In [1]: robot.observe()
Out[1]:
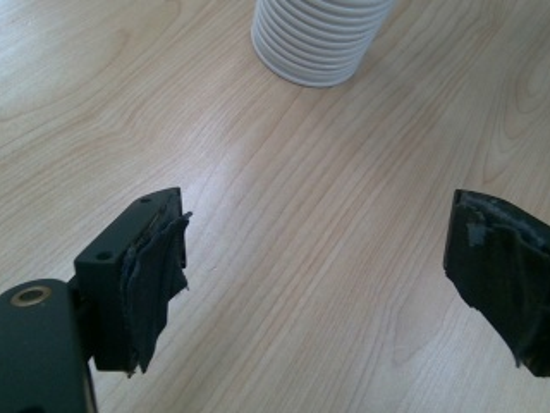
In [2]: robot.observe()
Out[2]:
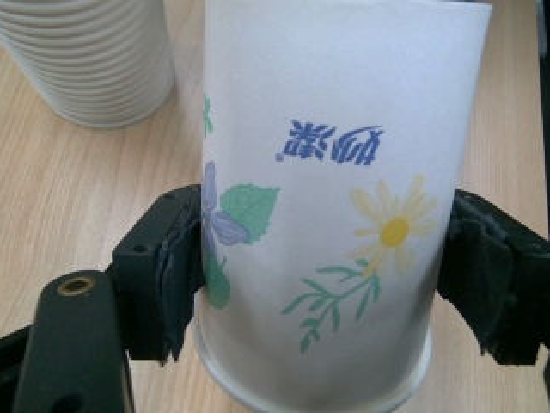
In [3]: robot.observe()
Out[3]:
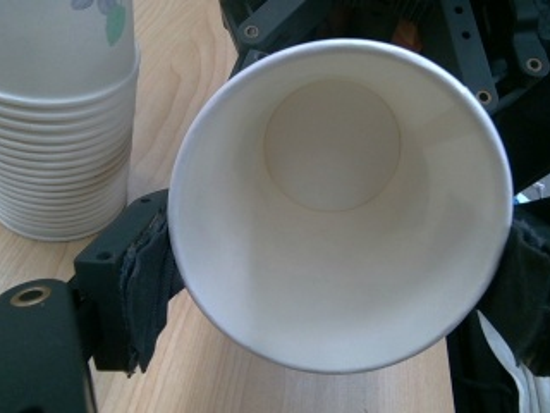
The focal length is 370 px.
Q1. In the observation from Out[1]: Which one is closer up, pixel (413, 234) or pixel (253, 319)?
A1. pixel (253, 319)

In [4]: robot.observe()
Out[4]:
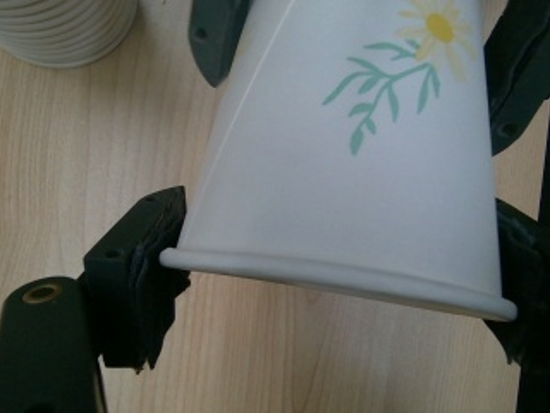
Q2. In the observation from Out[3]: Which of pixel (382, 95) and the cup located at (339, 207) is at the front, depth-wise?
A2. pixel (382, 95)

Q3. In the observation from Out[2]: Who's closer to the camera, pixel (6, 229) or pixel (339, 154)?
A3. pixel (339, 154)

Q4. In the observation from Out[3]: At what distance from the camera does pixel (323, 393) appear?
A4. 20.9 cm

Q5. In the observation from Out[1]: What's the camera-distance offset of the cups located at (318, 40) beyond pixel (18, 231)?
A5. 3.6 cm

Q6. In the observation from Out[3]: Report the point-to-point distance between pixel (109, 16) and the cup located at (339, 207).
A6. 10.8 cm

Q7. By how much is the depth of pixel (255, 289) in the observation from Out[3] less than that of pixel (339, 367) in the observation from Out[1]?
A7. 7.1 cm

